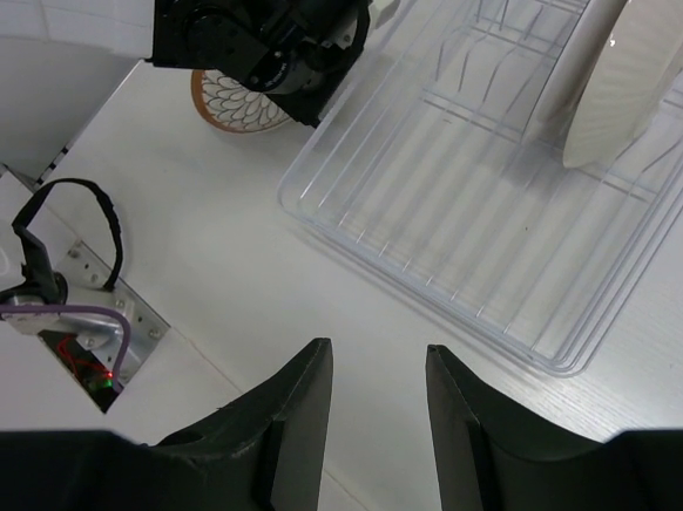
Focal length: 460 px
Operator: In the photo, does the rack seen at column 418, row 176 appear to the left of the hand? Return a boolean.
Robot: False
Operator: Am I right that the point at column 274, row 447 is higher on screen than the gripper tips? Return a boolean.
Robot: False.
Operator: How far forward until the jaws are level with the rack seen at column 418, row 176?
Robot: In the pointing direction, the distance still to close between the jaws and the rack seen at column 418, row 176 is 0.35 metres.
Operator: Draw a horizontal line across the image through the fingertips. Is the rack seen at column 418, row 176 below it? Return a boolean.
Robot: False.
